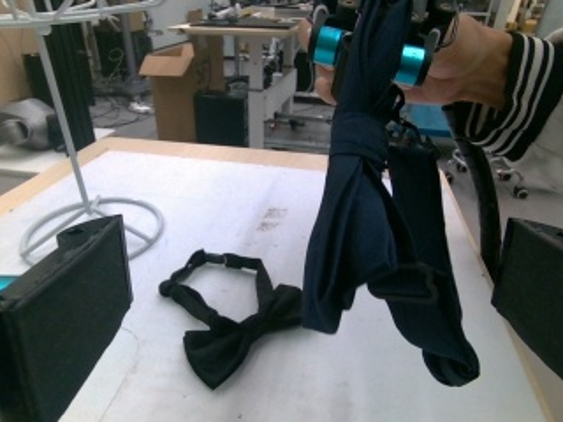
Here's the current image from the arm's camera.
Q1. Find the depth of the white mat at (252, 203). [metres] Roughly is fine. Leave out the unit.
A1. 0.46

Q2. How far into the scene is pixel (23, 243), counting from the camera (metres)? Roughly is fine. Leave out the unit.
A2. 0.37

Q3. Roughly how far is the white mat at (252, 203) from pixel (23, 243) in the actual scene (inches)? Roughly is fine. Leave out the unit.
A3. 9

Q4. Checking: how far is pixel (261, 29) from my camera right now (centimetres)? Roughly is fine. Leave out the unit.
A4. 184

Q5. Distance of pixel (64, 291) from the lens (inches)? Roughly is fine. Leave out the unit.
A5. 2

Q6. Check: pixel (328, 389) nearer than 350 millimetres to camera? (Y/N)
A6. Y

